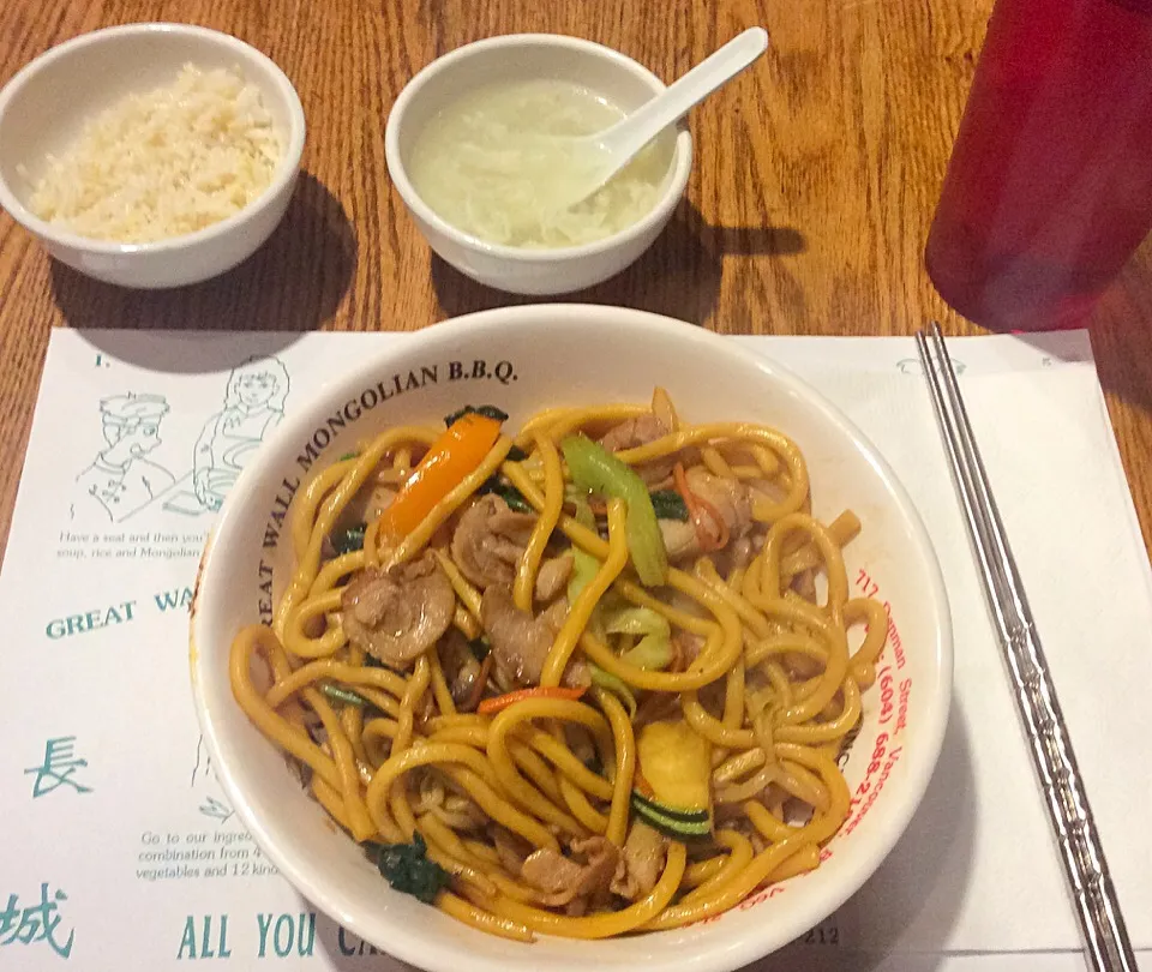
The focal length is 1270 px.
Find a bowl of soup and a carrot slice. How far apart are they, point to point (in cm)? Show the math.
Bowl of soup: pixel (522, 166), depth ≈ 47.8 cm
Carrot slice: pixel (439, 472), depth ≈ 37.9 cm
Offset across the image ≈ 11.8 cm
Depth offset = 47.8 − 37.9 = 9.9 cm
Straight-line distance = √(offset across the image² + depth offset²) = √(11.8² + 9.9²) = 15.4 cm
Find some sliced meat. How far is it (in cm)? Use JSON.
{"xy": [399, 611], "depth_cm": 35.9}
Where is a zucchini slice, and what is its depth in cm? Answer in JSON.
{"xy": [673, 779], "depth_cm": 35.3}
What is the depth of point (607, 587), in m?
0.365
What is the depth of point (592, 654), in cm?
35.6
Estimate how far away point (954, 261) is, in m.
0.461
